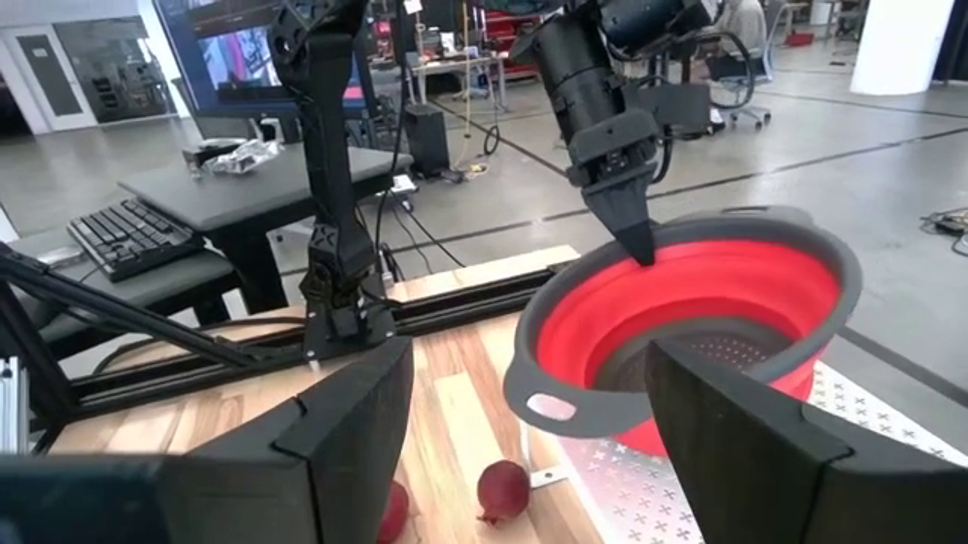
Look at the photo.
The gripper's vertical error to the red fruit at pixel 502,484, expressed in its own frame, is 26 cm down.
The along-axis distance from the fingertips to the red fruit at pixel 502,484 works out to 23 cm.
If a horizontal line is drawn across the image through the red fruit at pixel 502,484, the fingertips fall above it.
